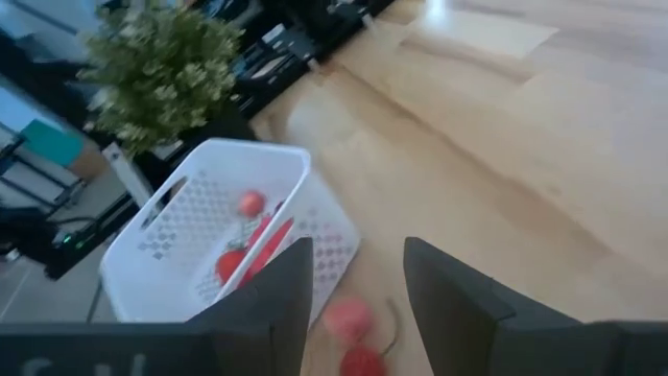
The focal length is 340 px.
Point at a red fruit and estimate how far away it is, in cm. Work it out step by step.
Position in the image: (362, 354)
Edges: (342, 360), (382, 360)
Apparent span = 382 - 342 = 40 px
True span ≈ 2.2 cm
Distance = focal length · true span / apparent span = 340 · 2.2 / 40 = 18.7 cm
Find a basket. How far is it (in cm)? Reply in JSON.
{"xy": [161, 282], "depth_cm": 28.8}
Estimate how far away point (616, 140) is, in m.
0.20
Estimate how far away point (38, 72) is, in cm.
43.6
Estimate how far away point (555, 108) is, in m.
0.24
